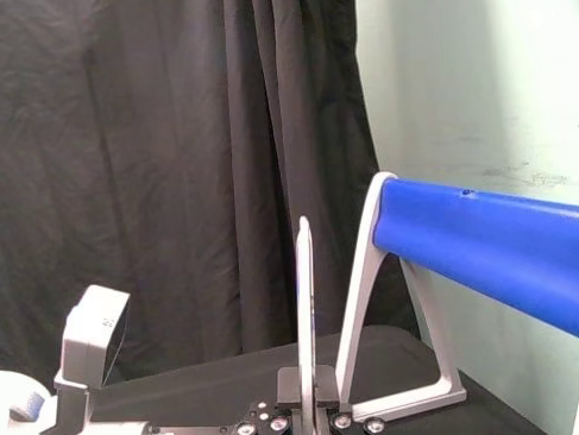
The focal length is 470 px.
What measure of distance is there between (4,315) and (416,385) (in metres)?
1.161

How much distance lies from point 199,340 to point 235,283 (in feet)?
0.707

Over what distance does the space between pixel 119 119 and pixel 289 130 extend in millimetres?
494

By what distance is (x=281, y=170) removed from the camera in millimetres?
960

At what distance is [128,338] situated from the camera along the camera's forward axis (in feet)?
4.083

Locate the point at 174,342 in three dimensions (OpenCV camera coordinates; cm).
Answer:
(-30.4, 33.1, 122.9)

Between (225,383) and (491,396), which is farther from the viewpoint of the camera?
(225,383)

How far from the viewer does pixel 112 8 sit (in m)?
1.098

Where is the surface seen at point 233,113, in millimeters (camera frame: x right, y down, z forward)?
(-121, -225, 1008)

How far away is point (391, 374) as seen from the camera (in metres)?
0.623

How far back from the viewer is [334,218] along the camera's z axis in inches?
37.64

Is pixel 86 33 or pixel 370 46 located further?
pixel 370 46

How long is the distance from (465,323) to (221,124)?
0.723 m

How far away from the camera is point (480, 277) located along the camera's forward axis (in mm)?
328

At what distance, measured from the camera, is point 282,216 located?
105.2cm

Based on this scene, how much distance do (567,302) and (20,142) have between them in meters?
1.265

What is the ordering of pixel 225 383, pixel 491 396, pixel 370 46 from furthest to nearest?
pixel 370 46
pixel 225 383
pixel 491 396

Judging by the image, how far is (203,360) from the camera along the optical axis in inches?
46.90

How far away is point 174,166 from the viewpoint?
1.148 meters

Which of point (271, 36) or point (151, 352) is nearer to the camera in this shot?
point (271, 36)

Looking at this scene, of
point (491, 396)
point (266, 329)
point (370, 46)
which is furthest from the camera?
point (370, 46)

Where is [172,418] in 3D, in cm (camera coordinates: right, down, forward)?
(-14.7, 25.5, 58.8)

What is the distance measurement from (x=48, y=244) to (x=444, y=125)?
102.7cm
